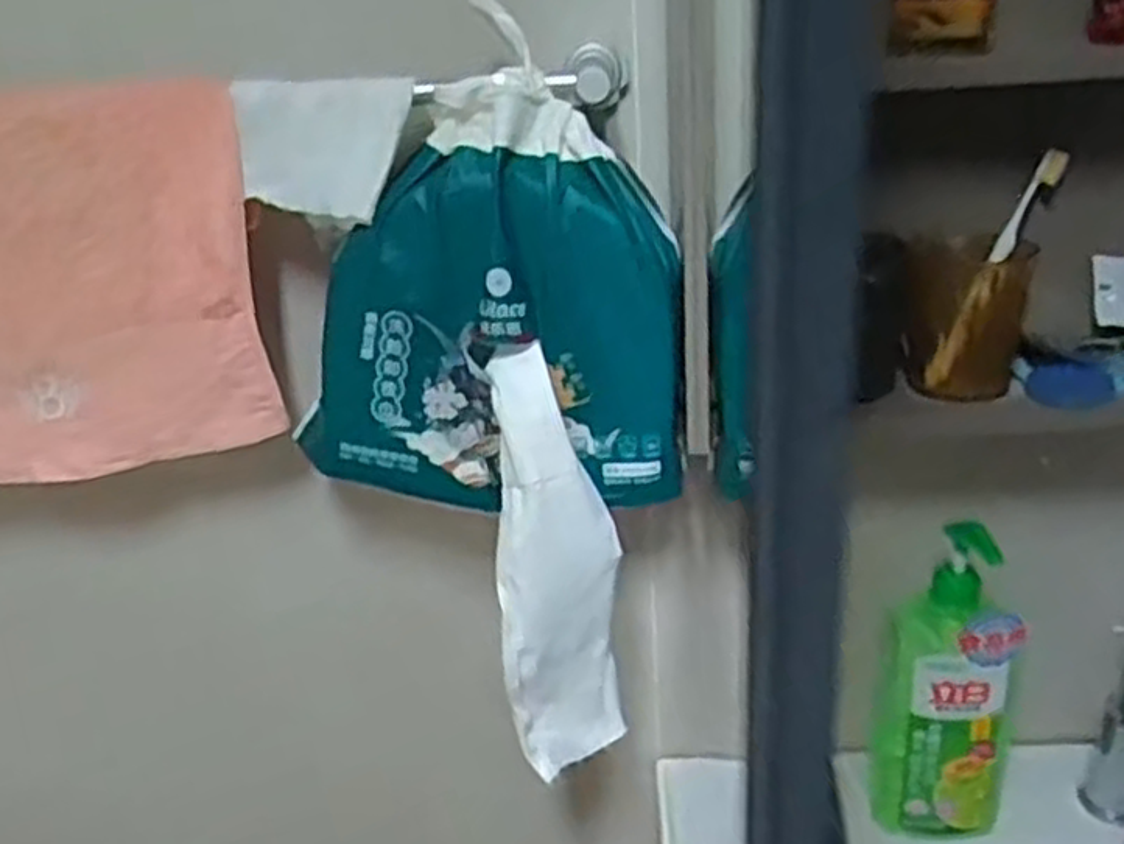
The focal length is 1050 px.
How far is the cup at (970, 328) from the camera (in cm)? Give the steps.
Edges: (970, 235), (970, 401)
True span ≈ 11.9 cm
Span in pixels = 401 - 235 = 166 px
Depth = focal length · true span / span in pixels = 1050 · 11.9 / 166 = 75.3 cm
